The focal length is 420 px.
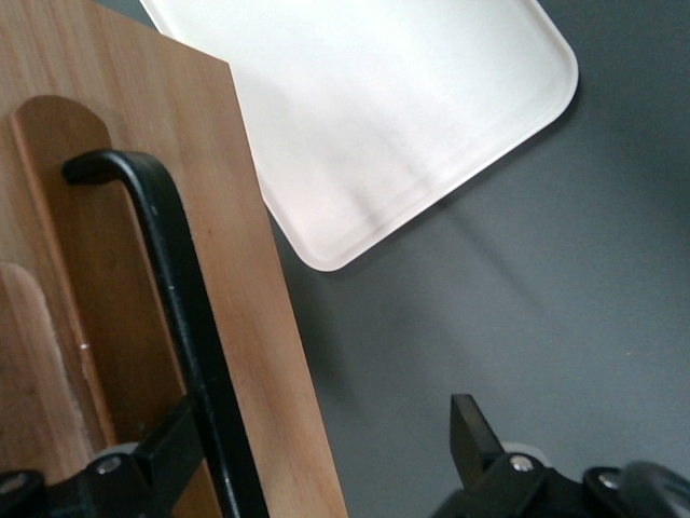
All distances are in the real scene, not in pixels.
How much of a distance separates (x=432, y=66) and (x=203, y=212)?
0.778 feet

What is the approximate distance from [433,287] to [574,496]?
0.883 feet

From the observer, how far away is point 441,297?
35.6 cm

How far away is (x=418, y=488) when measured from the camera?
0.397 metres

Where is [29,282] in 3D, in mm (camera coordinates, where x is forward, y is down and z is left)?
(111, 6, 87)

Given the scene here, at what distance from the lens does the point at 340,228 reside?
38.0 cm

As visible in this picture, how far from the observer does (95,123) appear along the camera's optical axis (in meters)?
0.132

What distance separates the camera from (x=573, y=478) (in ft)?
1.111

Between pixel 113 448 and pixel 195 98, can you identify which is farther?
pixel 195 98

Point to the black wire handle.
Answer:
(178, 313)

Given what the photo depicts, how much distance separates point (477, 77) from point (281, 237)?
0.223 meters

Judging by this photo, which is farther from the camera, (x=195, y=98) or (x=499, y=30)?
(x=499, y=30)

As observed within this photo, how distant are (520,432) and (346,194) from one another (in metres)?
0.253

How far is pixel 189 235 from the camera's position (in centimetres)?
11.8

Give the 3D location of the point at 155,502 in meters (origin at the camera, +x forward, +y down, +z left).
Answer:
(0.078, 0.046, 0.037)

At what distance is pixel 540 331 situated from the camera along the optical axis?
33.0 centimetres

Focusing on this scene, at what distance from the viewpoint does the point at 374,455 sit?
41.0cm

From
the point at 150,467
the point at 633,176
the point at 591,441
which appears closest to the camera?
the point at 150,467
